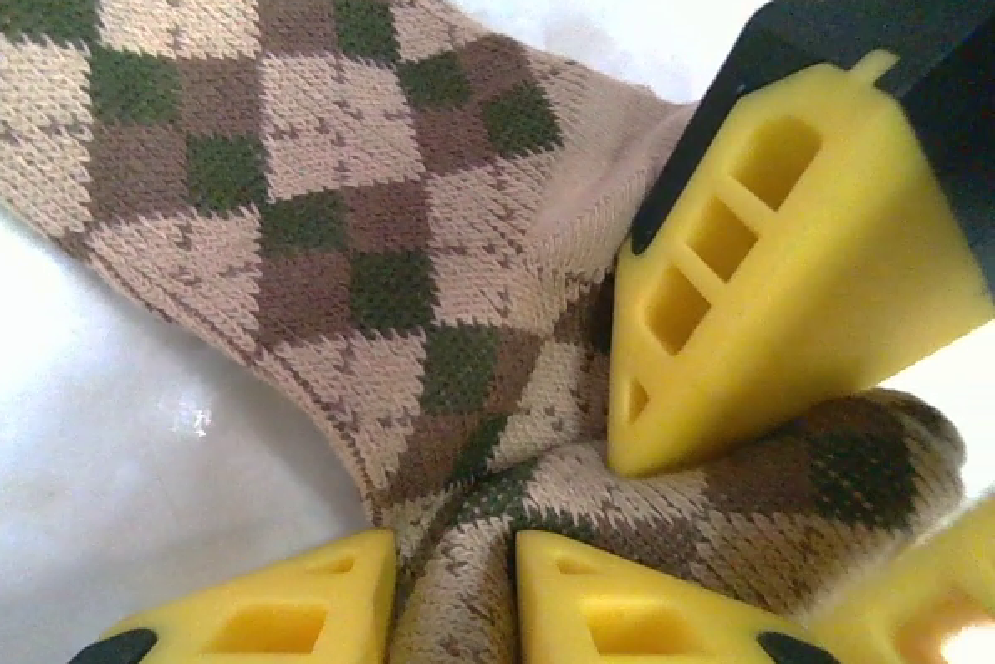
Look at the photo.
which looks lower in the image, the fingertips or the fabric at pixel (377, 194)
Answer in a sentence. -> In the image, the fingertips appear lower than the fabric at pixel (377, 194).
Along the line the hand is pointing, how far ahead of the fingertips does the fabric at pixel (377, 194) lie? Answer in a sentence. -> The approach-axis offset between the TCP and the fabric at pixel (377, 194) is 2.7 cm.
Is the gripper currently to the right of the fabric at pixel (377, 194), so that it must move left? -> yep
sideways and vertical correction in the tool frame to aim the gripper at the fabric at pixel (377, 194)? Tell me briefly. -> The gripper should go 1.2 cm left and 4.6 cm up.
